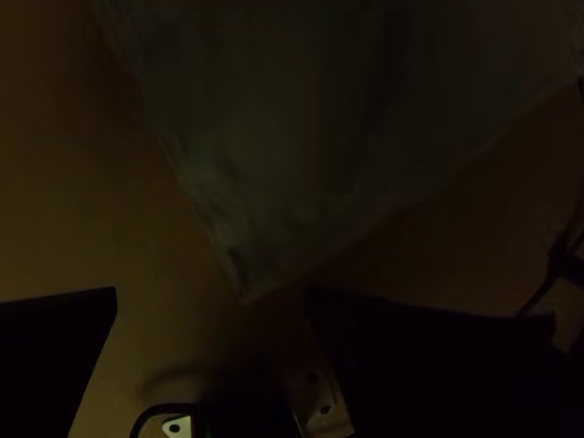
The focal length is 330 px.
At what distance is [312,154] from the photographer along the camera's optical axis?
0.532 feet

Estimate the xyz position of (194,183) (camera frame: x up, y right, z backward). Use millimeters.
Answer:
(16, -45, -148)

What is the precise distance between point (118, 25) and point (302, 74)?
91 mm

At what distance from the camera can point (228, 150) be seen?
14.9 cm

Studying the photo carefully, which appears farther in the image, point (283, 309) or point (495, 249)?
point (495, 249)

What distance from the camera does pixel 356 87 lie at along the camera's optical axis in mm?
161

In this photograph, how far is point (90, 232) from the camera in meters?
0.137

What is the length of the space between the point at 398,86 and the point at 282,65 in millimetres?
68

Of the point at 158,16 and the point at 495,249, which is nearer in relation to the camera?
the point at 158,16

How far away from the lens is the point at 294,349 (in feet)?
0.617

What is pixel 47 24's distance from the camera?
105 mm

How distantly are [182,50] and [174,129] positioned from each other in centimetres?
3.8

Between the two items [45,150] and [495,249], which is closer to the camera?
[45,150]

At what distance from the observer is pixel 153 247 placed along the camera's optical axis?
0.149 metres

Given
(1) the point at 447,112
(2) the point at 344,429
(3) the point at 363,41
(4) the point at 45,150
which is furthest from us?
(2) the point at 344,429

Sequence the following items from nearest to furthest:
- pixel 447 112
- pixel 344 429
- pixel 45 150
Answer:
pixel 45 150 < pixel 447 112 < pixel 344 429

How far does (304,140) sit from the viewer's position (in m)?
0.159

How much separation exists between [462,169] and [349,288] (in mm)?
108

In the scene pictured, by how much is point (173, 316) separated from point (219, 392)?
6.4cm

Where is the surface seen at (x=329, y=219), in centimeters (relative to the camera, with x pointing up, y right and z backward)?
(0.0, 2.0, -17.4)

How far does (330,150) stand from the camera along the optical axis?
6.48 inches

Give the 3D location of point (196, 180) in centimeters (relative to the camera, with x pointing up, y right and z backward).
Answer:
(1.8, -4.4, -14.8)

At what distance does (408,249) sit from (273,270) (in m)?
0.087
